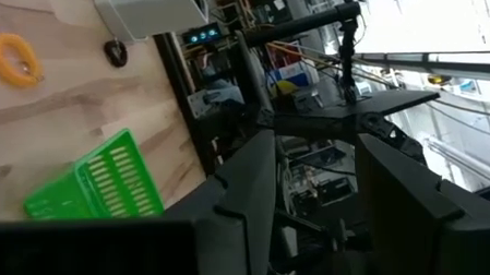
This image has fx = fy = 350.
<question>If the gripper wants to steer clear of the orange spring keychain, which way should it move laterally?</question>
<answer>Right</answer>
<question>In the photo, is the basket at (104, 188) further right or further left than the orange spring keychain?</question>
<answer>Right</answer>
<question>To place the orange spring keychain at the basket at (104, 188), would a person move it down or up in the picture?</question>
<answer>Down</answer>
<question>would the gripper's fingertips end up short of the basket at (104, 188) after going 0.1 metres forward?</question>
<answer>Yes</answer>
